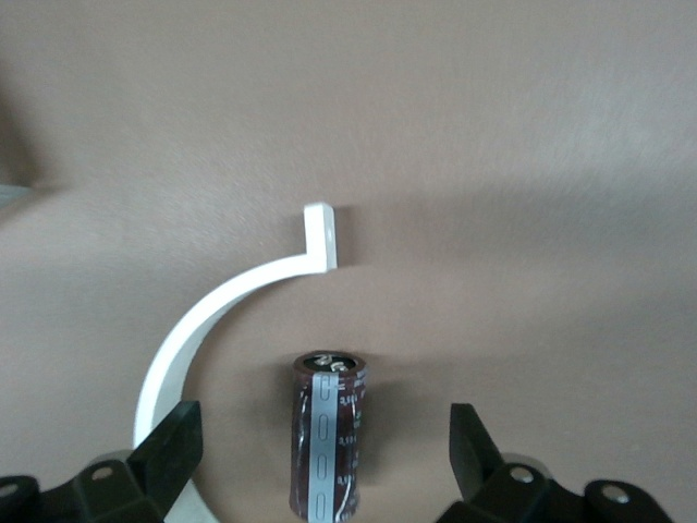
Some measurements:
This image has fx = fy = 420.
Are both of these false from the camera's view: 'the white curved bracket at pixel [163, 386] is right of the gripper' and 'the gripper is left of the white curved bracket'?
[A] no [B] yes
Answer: B
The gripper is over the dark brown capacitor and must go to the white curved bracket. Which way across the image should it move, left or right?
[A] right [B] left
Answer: B
